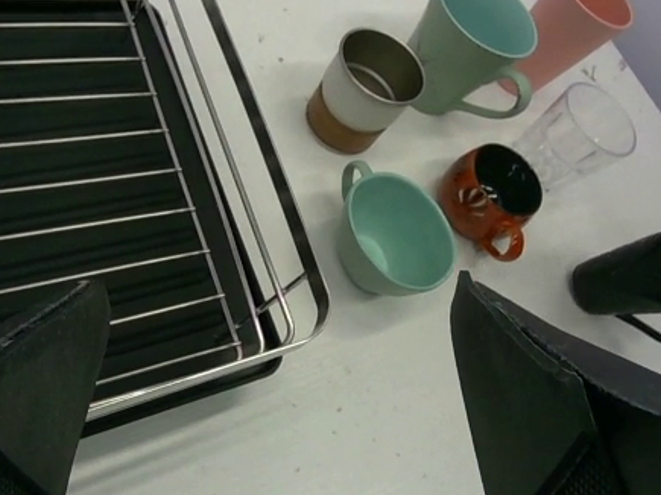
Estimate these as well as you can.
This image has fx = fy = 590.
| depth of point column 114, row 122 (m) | 0.383 |
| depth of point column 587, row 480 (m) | 0.072 |
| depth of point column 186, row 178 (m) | 0.386 |
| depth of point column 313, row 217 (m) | 0.475 |
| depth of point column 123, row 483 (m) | 0.340 |
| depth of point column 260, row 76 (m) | 0.515 |
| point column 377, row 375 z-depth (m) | 0.439 |
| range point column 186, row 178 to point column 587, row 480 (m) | 0.346 |
